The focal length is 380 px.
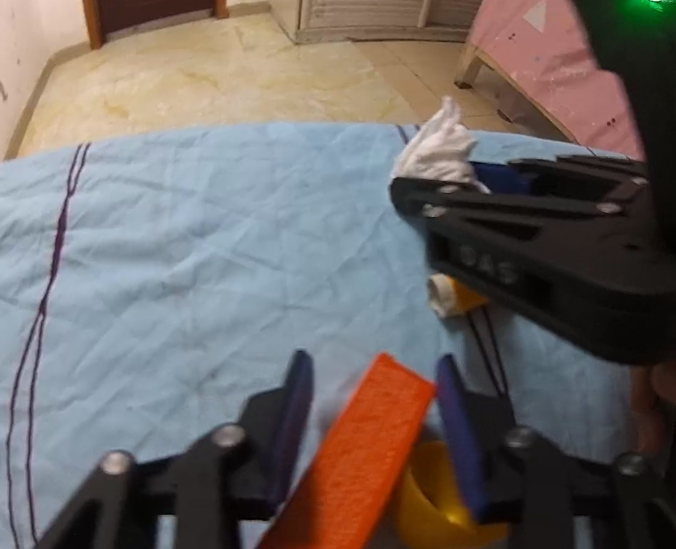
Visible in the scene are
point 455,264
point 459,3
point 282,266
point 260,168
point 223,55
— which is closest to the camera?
point 455,264

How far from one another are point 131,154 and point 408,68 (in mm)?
1893

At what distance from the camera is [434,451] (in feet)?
0.38

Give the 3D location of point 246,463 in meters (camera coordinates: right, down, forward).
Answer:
(-0.021, 0.041, 0.075)

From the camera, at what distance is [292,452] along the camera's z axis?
88 mm

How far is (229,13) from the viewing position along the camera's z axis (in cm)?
194.9

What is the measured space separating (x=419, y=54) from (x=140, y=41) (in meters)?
1.65

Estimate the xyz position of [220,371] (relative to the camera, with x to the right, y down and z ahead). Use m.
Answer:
(-0.045, 0.036, 0.138)

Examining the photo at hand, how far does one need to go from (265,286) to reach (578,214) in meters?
0.12

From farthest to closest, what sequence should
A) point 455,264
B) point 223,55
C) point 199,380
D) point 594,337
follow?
1. point 223,55
2. point 199,380
3. point 455,264
4. point 594,337

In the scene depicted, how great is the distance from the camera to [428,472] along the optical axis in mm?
112

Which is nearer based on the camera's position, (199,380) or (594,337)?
(594,337)

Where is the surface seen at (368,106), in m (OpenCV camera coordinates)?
(0.116, -0.706, 1.502)

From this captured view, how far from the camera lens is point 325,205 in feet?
0.61

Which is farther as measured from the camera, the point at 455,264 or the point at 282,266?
the point at 282,266

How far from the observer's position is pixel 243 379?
0.450ft

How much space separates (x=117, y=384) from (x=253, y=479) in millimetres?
90

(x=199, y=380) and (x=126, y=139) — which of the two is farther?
(x=126, y=139)

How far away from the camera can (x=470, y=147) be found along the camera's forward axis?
6.54 inches

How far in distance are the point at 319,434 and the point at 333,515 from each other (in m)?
0.04

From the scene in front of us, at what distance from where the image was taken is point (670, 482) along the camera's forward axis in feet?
0.30

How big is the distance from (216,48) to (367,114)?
973 mm

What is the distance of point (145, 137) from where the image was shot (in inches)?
7.89
